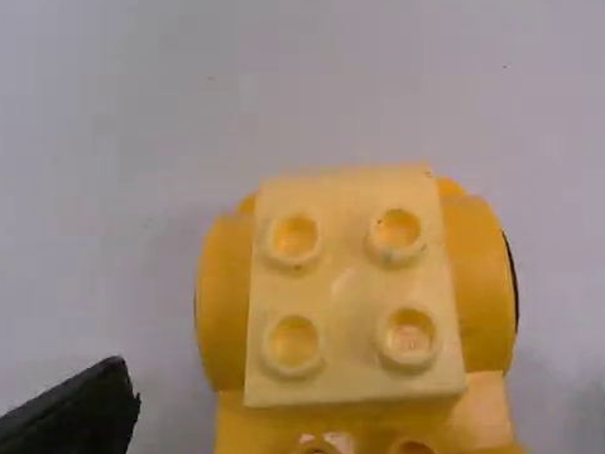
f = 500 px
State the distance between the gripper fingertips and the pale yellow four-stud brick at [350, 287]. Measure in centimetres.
Estimated at 2.7 centimetres.
